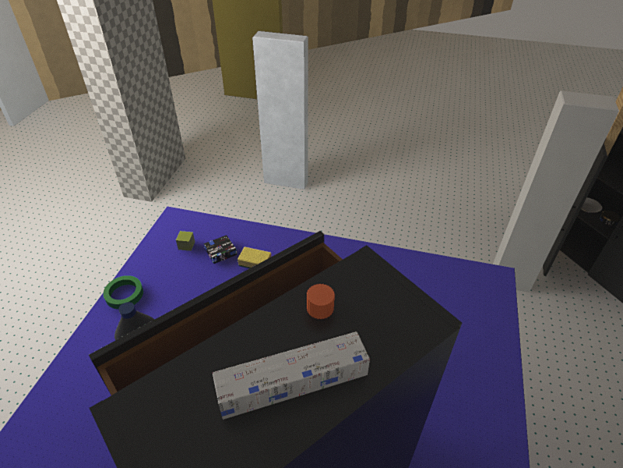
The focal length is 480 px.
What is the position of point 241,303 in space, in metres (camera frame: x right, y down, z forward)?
(-0.115, 0.114, 0.783)

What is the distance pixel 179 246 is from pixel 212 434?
3.311ft

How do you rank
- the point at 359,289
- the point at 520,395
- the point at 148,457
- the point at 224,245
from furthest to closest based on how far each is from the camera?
the point at 224,245 > the point at 520,395 > the point at 359,289 > the point at 148,457

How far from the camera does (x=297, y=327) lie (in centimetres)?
66.9

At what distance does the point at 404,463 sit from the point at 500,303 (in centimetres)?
59.6

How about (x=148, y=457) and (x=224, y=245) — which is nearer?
(x=148, y=457)

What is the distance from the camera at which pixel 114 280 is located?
138.6cm

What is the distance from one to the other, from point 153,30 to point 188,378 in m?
2.473

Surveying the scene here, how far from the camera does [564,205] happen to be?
200.9 cm

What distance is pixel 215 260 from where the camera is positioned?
145.9 cm

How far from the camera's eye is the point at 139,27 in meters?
2.463

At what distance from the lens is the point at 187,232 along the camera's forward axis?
4.955 feet

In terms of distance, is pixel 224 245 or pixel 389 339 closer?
pixel 389 339

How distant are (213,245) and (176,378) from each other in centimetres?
89.9

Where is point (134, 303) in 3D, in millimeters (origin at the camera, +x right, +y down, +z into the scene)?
(-502, 195, 1347)

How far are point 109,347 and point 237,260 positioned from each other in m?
0.783

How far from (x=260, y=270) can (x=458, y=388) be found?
2.204 feet

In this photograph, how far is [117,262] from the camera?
2.529m

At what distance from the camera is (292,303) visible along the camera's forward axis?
702 millimetres

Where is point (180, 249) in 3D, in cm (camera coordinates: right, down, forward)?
(-41.7, 4.8, 150.9)

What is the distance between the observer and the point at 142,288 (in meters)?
1.374

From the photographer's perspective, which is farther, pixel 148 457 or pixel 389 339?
pixel 389 339

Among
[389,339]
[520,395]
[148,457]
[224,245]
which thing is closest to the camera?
[148,457]
